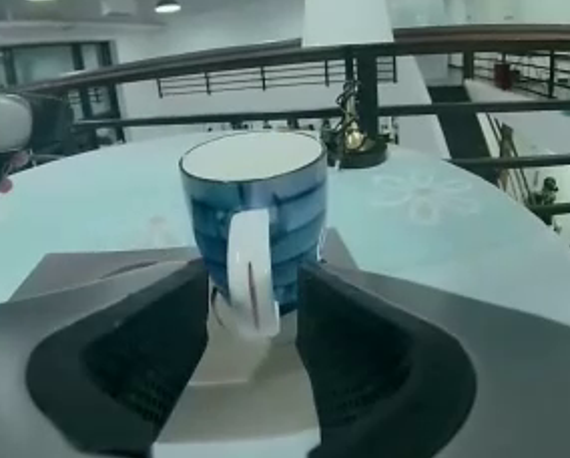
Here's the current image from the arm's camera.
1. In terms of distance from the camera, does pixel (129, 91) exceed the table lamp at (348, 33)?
yes
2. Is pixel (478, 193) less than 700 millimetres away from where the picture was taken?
yes
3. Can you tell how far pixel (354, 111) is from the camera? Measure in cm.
49.5 centimetres
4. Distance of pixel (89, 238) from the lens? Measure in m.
0.369 metres
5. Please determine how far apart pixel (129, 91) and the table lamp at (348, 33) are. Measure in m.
7.774 metres
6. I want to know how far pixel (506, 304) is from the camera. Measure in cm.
24.1 centimetres
